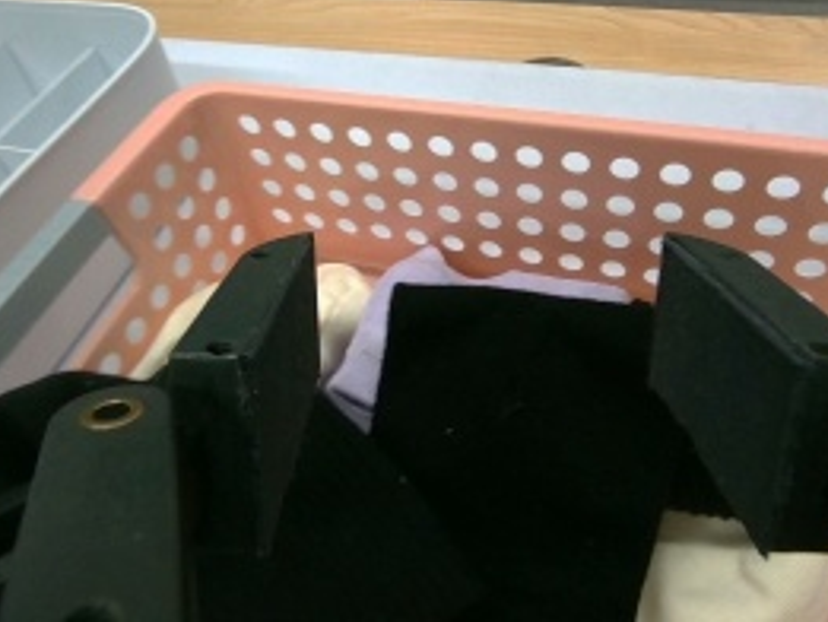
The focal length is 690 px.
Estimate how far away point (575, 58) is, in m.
0.401
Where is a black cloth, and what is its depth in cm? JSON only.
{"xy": [525, 426], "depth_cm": 17.4}
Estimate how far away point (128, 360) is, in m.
0.234
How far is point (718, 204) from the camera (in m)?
0.208
